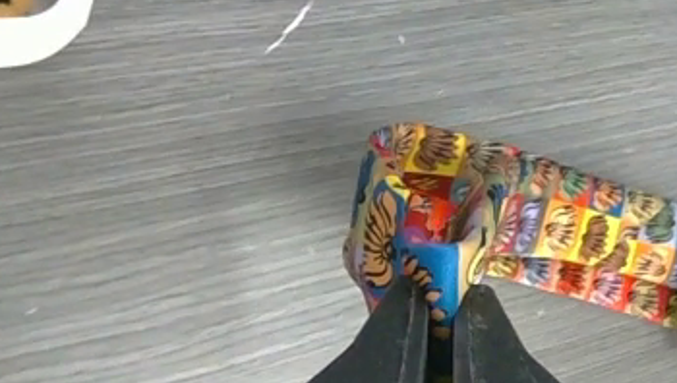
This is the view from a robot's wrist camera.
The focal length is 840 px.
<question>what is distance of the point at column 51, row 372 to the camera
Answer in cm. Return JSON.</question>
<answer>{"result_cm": 28.4}</answer>
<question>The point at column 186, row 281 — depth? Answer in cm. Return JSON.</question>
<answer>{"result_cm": 29.5}</answer>
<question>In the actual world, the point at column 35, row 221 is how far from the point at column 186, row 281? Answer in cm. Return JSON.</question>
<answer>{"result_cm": 5.1}</answer>
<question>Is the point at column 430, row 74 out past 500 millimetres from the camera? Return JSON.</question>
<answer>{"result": false}</answer>
